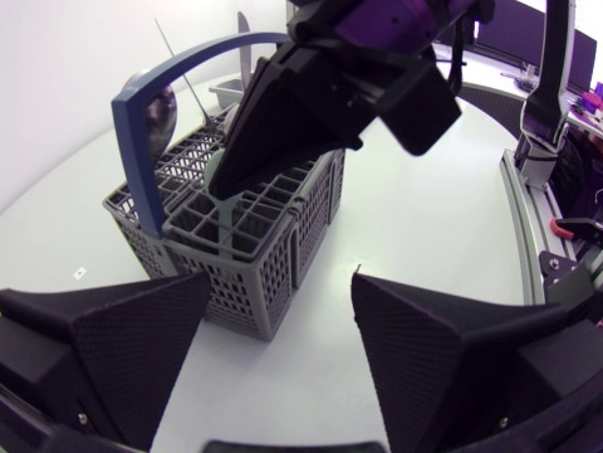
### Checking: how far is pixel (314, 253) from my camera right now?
~29.7 cm

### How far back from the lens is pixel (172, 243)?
~16.2 cm

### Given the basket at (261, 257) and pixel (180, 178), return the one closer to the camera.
the basket at (261, 257)

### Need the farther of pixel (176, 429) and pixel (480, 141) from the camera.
pixel (480, 141)

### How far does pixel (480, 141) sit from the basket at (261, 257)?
~59.4 cm

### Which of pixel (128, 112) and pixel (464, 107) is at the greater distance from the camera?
pixel (464, 107)

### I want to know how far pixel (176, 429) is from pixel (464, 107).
~91.3 cm

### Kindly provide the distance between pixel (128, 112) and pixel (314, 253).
~22.6 cm

